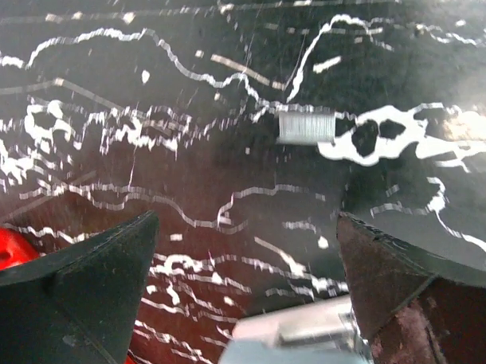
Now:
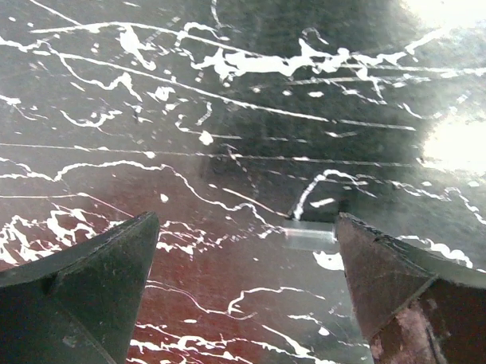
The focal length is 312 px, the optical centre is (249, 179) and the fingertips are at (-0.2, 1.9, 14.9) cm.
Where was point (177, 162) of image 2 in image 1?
[158, 25]
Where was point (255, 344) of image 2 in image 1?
[246, 263]
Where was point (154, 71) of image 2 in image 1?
out of view
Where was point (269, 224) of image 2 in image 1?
[264, 100]
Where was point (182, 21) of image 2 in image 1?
out of view
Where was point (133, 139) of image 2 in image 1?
out of view
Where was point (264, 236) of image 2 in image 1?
[257, 120]
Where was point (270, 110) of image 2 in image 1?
out of view
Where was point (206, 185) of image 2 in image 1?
[193, 53]
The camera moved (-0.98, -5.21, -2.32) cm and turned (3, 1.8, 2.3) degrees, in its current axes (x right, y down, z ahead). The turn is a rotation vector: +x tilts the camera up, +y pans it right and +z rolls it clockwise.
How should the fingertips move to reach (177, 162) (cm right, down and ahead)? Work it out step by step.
Match in image 1: (158, 25)
Lens distortion: small
With the camera's turn undone = (158, 25) rotated by (-3, -1.8, -2.3) degrees = (144, 47)
Disparity in y = 47 - 162 = -115 px
Pixels from centre = 47 - 179 = -132 px
Depth = (focal length * move down - pixels from centre * move ahead) / disparity = (312 * (-5.21) - (-132) * (-2.32)) / (-115) = (-1625.52 - 306.24) / (-115) = -1931.76 / (-115) = 16.8 cm
Right of the camera = (x - centre x) * depth / focal length = (177 - 249) * 16.8 / 312 = -3.9 cm
Down from the camera = (y - centre y) * depth / focal length = (162 - 179) * 16.8 / 312 = -0.9 cm
Offset = (right, down, depth) - fingertips = (-3.9, -0.9, 16.8) - (-0.2, 1.9, 14.9) = (-3.7, -2.8, 1.9) cm
Between the fingers? no
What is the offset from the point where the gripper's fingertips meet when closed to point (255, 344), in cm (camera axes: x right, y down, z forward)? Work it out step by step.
Match in image 1: (246, 263)
Lens distortion: small
With the camera's turn undone = (246, 263) rotated by (-3, -1.8, -2.3) degrees = (240, 281)
Disparity in y = 281 - 344 = -63 px
Pixels from centre = 281 - 179 = 102 px
Depth = (focal length * move down - pixels from centre * move ahead) / disparity = (312 * (-5.21) - 102 * (-2.32)) / (-63) = (-1625.52 - (-236.64)) / (-63) = -1388.88 / (-63) = 22.0 cm
Right of the camera = (x - centre x) * depth / focal length = (255 - 249) * 22.0 / 312 = 0.4 cm
Down from the camera = (y - centre y) * depth / focal length = (344 - 179) * 22.0 / 312 = 11.6 cm
Offset = (right, down, depth) - fingertips = (0.4, 11.6, 22.0) - (-0.2, 1.9, 14.9) = (0.6, 9.7, 7.1) cm
Between the fingers? no
